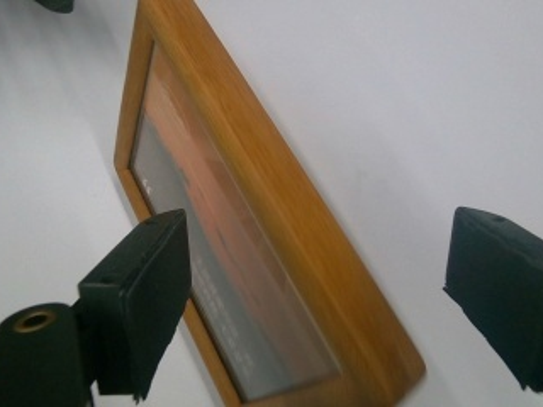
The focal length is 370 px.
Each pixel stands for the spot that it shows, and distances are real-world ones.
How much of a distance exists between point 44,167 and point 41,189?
0.049 feet

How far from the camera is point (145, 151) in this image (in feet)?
0.665

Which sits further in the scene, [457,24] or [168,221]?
[457,24]

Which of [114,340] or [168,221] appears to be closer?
[114,340]

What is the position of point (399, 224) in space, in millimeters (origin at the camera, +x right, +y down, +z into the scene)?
(82, 14, 232)

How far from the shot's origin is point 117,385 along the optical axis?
6.8cm

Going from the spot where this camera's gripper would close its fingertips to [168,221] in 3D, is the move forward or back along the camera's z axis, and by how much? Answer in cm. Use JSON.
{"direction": "back", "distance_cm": 2.2}

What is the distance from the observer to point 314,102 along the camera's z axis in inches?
10.22

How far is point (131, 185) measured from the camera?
23.2 centimetres

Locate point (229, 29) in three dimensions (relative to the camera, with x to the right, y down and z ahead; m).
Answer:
(-0.031, -0.131, 0.278)

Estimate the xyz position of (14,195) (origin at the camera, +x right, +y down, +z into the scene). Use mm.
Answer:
(-156, -5, 229)

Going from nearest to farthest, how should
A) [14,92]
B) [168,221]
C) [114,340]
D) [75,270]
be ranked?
[114,340]
[168,221]
[75,270]
[14,92]

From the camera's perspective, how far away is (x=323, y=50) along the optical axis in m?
0.275

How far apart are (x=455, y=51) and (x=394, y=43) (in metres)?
0.049

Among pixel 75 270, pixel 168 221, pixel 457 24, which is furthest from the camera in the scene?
pixel 457 24

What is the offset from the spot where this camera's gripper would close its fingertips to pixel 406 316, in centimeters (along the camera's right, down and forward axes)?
(6.6, 5.8, 10.2)

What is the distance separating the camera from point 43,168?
0.235 m

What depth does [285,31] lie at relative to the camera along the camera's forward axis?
0.918ft

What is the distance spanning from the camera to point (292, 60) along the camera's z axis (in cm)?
27.1

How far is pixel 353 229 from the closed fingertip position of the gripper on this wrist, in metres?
0.124

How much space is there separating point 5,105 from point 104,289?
0.249 meters

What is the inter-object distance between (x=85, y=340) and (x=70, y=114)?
0.226 m

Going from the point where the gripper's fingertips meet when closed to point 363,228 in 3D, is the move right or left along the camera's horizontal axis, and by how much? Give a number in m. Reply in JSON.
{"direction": "right", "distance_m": 0.045}

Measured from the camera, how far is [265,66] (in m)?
0.268

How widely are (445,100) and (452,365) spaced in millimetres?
180

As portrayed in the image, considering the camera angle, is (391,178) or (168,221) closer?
(168,221)

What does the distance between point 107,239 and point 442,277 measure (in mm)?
203
